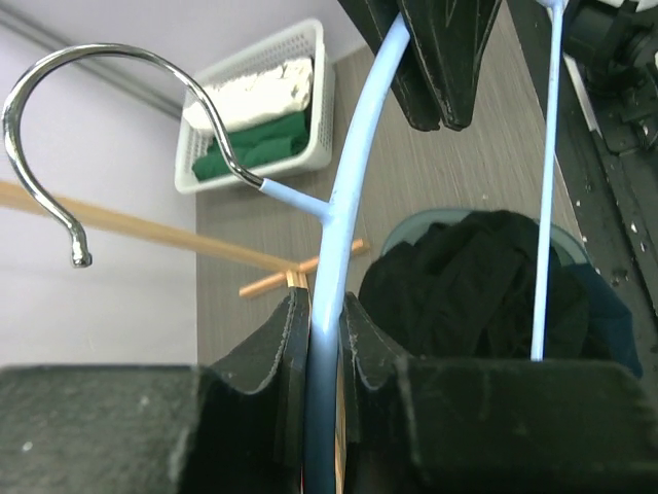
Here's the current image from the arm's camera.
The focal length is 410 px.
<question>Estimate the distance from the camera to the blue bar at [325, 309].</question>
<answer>11.2 centimeters</answer>
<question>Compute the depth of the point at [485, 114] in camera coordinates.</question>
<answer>58.1 centimeters</answer>
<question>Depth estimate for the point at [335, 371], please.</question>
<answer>10.7 centimeters</answer>
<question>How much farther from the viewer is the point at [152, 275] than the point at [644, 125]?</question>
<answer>31.9 centimeters</answer>
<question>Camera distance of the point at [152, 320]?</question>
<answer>75.6 centimeters</answer>
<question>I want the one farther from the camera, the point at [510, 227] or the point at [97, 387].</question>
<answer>the point at [510, 227]</answer>
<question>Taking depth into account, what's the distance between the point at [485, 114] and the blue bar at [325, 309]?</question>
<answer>56.2 centimeters</answer>
